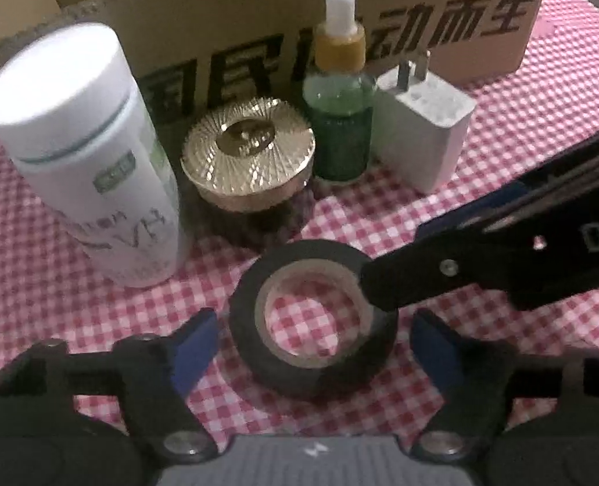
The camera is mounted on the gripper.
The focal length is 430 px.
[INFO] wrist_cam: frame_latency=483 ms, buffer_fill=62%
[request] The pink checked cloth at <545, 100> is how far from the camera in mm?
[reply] Depth: 247 mm.
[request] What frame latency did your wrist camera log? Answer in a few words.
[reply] 483 ms
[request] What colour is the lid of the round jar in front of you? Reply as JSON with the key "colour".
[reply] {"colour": "gold"}
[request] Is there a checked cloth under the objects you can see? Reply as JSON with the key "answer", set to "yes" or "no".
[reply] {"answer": "yes"}
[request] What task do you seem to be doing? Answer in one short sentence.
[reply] I seem to be reaching to pick up a roll of black tape.
